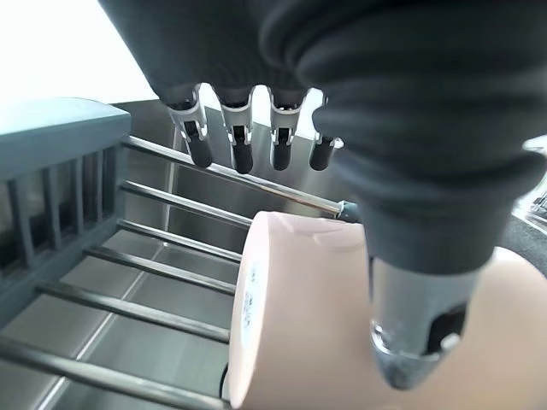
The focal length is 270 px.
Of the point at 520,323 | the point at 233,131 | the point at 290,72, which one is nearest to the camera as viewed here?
the point at 290,72

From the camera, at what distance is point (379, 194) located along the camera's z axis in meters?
0.056

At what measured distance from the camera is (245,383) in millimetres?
96

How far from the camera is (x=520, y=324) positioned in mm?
100

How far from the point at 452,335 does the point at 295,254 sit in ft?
0.176

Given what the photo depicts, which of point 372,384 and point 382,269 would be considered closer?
point 382,269

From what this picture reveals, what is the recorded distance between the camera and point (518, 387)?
0.316ft

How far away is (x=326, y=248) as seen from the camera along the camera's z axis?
10.4 centimetres

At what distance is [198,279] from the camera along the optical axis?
196mm

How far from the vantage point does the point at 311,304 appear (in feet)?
0.303

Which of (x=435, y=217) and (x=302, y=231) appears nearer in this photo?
(x=435, y=217)

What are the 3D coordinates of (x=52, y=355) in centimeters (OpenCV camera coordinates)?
(-10.2, 6.1, 11.7)

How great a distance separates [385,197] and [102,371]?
0.470ft

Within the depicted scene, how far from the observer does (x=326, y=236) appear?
0.109 m

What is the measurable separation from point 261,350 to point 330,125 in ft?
0.245

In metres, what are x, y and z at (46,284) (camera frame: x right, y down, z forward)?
(-0.135, 0.037, 0.152)

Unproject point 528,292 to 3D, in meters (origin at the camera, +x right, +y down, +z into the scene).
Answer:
(0.100, 0.029, 0.104)

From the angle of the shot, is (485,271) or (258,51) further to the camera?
(485,271)

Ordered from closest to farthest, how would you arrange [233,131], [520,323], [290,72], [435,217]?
[435,217]
[290,72]
[520,323]
[233,131]

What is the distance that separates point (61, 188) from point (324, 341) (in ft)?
0.545

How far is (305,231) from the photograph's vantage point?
0.109 metres

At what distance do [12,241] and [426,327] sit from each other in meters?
0.187
